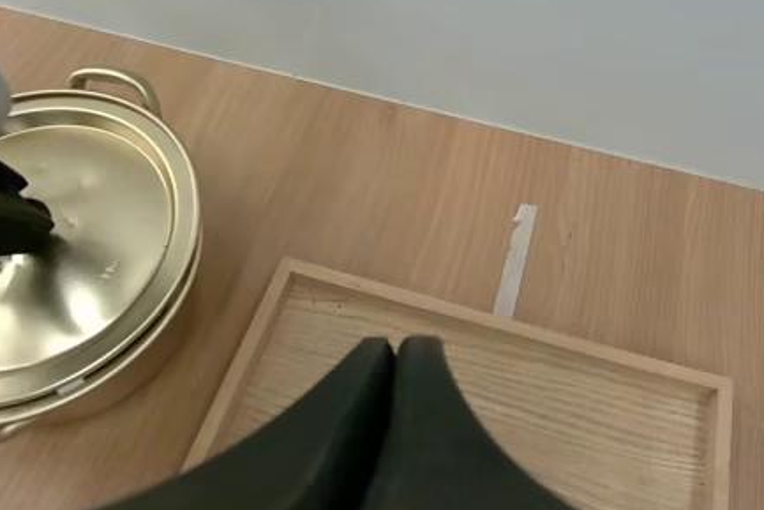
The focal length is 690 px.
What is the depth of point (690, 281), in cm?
43.0
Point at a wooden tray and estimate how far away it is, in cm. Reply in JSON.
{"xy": [623, 431], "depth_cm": 36.6}
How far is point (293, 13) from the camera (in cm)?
44.6
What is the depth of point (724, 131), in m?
0.438
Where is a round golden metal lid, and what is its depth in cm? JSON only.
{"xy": [110, 170], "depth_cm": 36.2}
